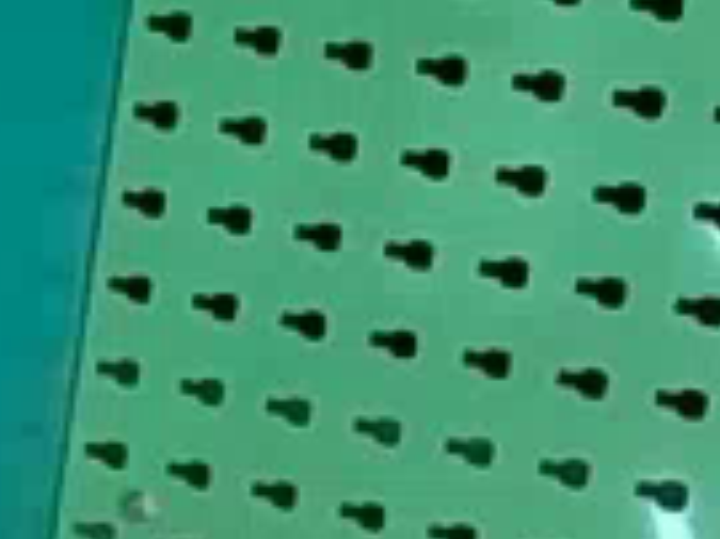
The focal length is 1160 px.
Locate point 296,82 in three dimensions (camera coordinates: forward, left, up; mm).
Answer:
(673, 39, 110)

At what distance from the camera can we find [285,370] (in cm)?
70.8

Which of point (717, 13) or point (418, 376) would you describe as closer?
point (717, 13)

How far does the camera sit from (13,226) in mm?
577

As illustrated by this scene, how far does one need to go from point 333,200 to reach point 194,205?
84 millimetres

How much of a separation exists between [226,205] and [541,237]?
183mm

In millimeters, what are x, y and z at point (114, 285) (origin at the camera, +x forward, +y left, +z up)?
(711, 154, -10)

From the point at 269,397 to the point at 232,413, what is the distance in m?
0.03

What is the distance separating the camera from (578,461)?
2.332 ft

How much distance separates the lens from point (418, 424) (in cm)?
70.7

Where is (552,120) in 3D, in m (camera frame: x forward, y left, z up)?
(0.663, -0.105, 0.085)

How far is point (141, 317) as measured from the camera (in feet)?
2.33

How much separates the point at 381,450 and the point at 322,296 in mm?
99

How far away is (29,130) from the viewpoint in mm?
568

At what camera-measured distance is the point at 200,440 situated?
0.72m

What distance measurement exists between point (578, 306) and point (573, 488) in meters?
0.11

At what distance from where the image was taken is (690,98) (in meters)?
0.65

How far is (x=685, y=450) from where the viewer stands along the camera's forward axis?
0.69 metres

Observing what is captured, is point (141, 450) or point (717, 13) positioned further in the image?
point (141, 450)

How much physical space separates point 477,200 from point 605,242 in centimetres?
7.4
